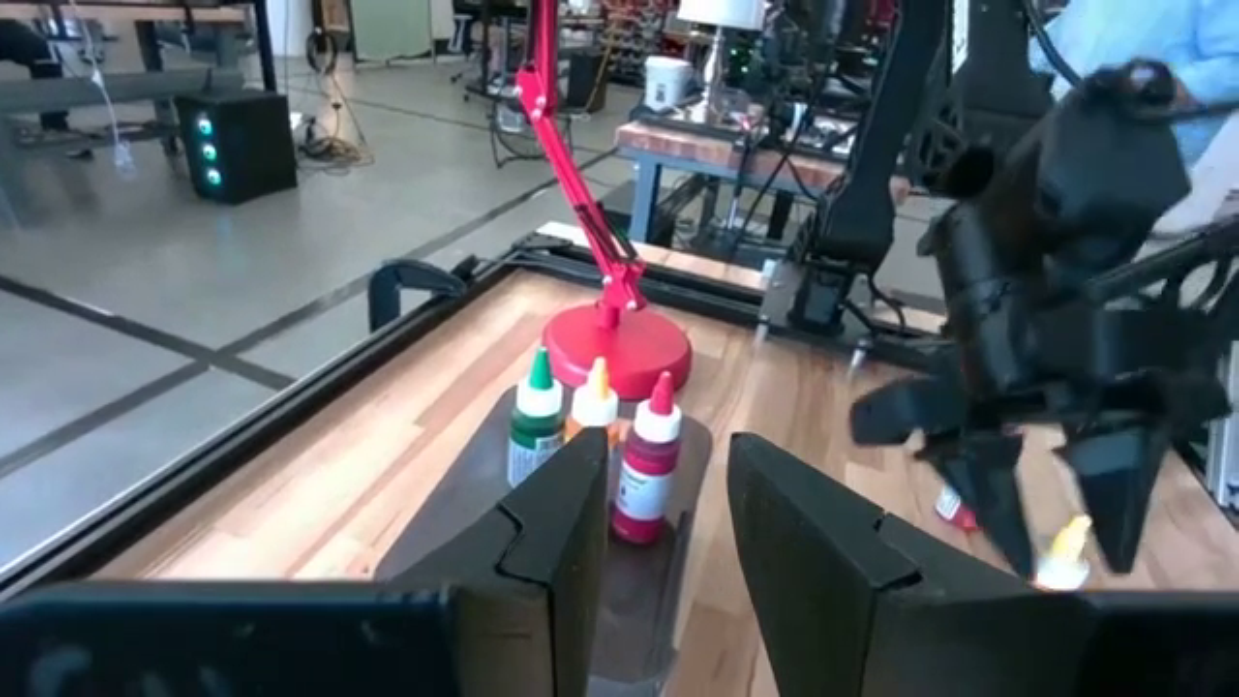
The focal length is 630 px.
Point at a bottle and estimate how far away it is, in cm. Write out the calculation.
Pixel: (651, 446)
Edges: (623, 452), (676, 463)
Apparent span = sqrt((676 - 623)^2 + (463 - 452)^2) = 54 px
Real span ≈ 3.4 cm
Distance = focal length * real span / apparent span = 630 * 3.4 / 54 = 39.7 cm
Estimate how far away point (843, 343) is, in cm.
69.4
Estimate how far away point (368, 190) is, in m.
3.76
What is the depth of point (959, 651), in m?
0.05
